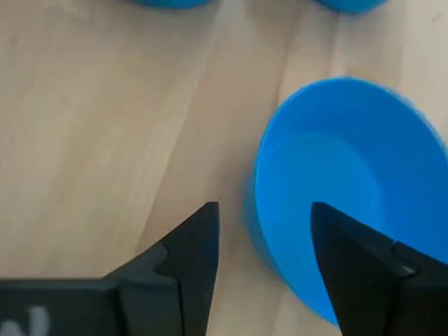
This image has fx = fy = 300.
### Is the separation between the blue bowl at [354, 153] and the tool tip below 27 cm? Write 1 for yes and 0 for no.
1

